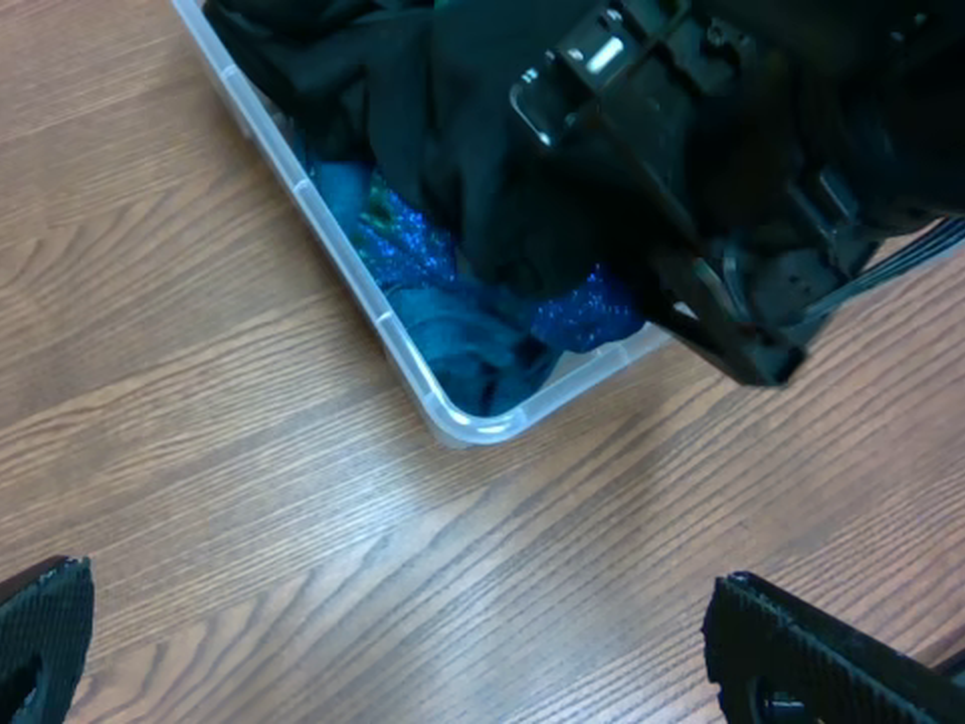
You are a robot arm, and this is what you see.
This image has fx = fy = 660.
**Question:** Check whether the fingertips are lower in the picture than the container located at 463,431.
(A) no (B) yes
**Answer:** B

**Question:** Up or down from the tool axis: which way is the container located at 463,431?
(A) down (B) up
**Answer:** A

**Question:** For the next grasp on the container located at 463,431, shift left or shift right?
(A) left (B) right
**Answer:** B

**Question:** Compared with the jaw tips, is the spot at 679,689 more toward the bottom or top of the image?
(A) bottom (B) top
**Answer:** A

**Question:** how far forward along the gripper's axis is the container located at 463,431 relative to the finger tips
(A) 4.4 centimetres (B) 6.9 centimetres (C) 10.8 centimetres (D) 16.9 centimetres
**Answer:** D

